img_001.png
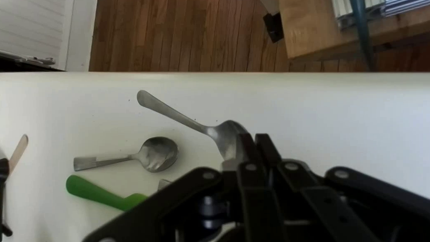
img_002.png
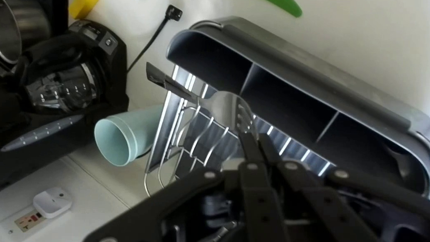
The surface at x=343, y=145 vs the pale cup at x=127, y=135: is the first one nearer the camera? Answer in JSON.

{"result": true}

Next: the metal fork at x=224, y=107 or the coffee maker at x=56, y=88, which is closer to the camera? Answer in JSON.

{"result": "metal fork"}

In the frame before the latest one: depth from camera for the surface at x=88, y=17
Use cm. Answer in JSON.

{"result_cm": 179.6}

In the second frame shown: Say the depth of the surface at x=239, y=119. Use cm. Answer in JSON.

{"result_cm": 18.7}

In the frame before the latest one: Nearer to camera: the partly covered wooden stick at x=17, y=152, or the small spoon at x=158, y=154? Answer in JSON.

{"result": "small spoon"}

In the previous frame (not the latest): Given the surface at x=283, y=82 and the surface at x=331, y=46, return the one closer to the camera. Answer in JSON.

{"result": "surface at x=283, y=82"}

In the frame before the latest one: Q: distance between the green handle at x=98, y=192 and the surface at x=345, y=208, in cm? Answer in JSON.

{"result_cm": 29.2}

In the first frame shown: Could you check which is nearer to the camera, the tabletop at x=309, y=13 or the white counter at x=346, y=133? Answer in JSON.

{"result": "white counter"}

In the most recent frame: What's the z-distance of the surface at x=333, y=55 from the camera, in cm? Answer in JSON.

{"result_cm": 41.8}

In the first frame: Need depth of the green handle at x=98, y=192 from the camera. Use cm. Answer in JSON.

{"result_cm": 32.9}

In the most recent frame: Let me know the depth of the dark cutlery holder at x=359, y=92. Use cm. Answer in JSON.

{"result_cm": 31.3}

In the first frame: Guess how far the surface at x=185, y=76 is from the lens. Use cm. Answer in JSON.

{"result_cm": 28.9}

